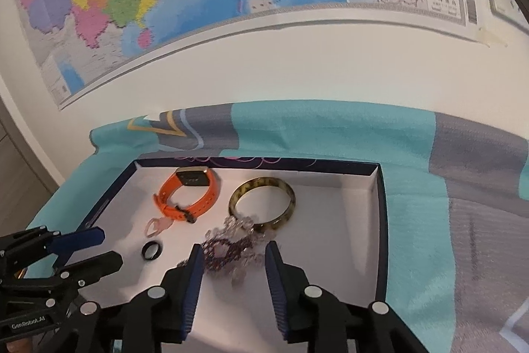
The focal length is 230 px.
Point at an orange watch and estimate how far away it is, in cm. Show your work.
Position in the image: (191, 175)
Edges: (166, 216), (212, 170)
Apparent span = √((212 - 166)² + (216 - 170)²) = 65 px
Actual span ≈ 6.6 cm
Distance from the camera = focal length · actual span / apparent span = 230 · 6.6 / 65 = 23.4 cm
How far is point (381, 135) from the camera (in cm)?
20.5
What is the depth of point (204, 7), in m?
0.203
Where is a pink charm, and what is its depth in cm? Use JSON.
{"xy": [160, 224], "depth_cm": 22.2}
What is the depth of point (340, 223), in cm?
16.9
